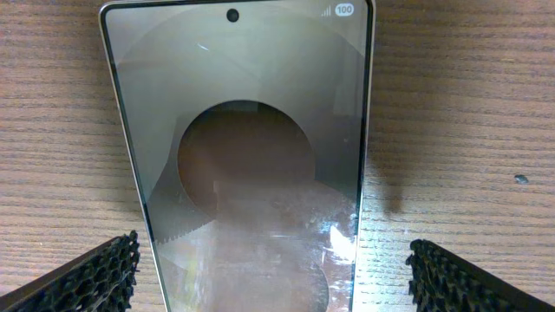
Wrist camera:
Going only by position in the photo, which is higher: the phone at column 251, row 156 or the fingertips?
the phone at column 251, row 156
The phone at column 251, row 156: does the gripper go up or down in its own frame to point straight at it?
up
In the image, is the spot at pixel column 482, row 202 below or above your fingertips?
above
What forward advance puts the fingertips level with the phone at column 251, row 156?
around 1.2 centimetres
